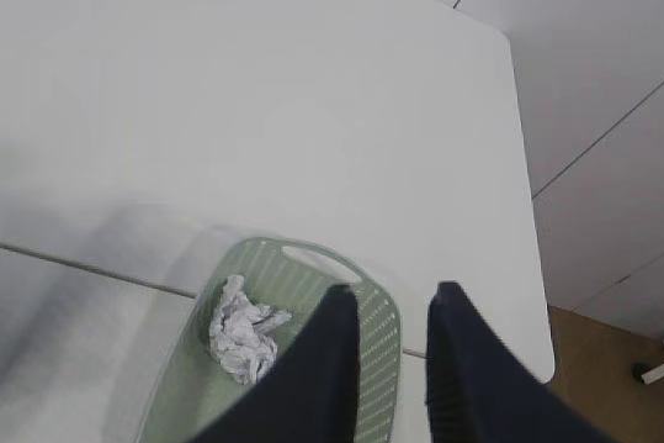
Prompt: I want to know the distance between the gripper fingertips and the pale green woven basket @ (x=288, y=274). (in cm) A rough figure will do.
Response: 38

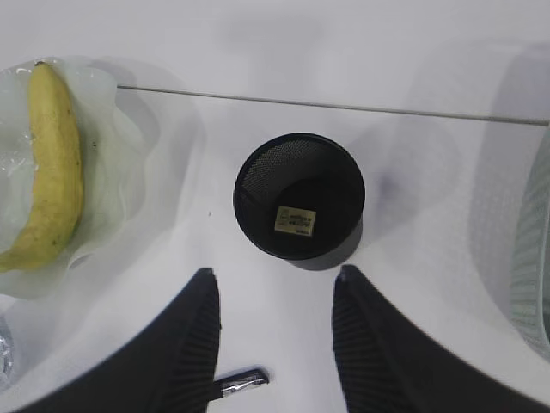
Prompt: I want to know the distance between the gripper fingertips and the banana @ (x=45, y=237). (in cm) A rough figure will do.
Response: 31

